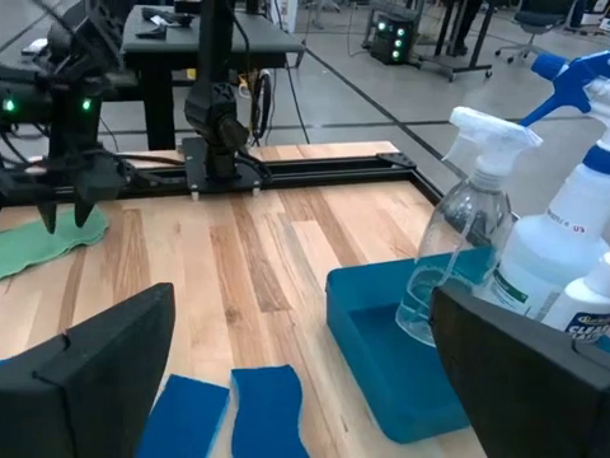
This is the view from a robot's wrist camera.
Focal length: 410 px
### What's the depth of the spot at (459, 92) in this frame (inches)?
roughly 172.1 inches

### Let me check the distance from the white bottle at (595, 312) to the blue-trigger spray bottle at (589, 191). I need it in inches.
roughly 4.0 inches

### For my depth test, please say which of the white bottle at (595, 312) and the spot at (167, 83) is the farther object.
the spot at (167, 83)

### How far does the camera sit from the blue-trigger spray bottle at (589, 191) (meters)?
roughly 0.380 meters

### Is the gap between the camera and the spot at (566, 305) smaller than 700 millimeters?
yes

